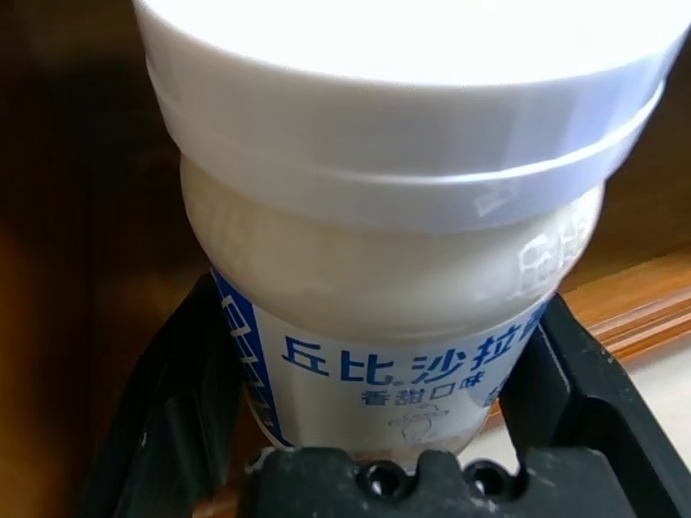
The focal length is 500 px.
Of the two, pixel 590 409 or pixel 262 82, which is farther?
pixel 590 409

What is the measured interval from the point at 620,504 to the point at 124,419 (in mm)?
63

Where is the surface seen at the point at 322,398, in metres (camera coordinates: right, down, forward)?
(-0.003, 0.020, 0.072)

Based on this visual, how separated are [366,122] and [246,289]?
0.027 m

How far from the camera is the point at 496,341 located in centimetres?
6.5

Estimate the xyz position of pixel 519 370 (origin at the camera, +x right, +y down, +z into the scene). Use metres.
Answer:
(0.030, 0.019, 0.085)

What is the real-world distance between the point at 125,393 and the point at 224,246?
29 mm

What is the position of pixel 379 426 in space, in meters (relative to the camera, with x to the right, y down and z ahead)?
(0.005, 0.026, 0.076)

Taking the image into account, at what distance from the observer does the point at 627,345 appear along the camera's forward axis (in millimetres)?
140

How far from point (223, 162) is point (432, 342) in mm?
32

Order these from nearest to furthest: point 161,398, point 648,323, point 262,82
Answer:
point 262,82
point 161,398
point 648,323

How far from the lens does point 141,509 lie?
61 millimetres

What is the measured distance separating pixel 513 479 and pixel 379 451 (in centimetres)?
2.7

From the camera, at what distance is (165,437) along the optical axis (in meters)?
0.068

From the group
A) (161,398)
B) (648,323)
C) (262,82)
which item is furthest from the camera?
(648,323)

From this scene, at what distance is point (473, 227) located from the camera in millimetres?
52

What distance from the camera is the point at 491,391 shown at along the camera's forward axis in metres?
0.080

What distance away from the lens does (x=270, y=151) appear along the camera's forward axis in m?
0.050

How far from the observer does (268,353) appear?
0.228ft

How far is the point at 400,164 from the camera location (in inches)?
1.89

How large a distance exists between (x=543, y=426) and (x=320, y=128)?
0.059 metres

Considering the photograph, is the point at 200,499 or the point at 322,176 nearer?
the point at 322,176

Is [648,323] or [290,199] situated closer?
[290,199]
